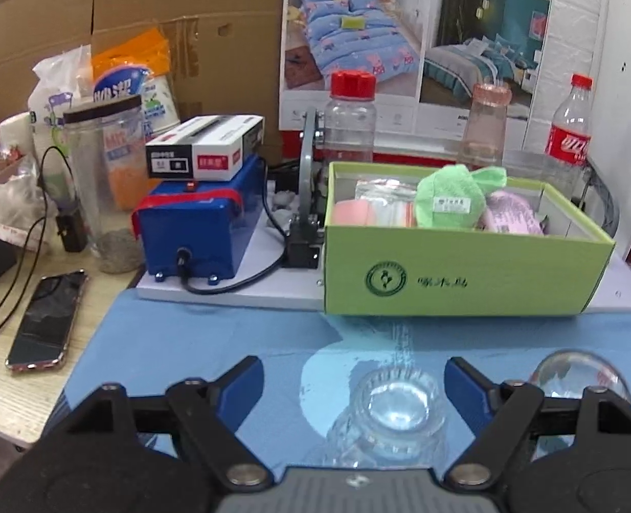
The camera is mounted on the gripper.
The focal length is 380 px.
Let me check the distance from the spot at <253, 131> to the pink pack at <510, 215>. Give it in inches. Digits only.
=> 12.4
I need to know: is the green box at <462, 273> over 20 inches from the camera?
=> no
Depth of the table at <206, 340> from the viewer? Give it in inches. Digits only.
=> 13.0
Can you see whether the spot at <67, 266> or the pink pack at <510, 215> is farther from the camera?
=> spot at <67, 266>
What is the depth separation between the green cloth at <449, 197> and the spot at <571, 129>, the farther of the two? Give it in inches. Digits only.
=> 3.0
The spot at <189, 289> vs the spot at <264, 77>, which is nearer the lens?
=> spot at <189, 289>
What's the camera's distance to the spot at <568, 272>? Give it in inches. Digits only.
=> 11.9
I want to know how far the spot at <67, 266> is from the green cloth at <449, 197>. Give it in inches. Digits only.
=> 18.9
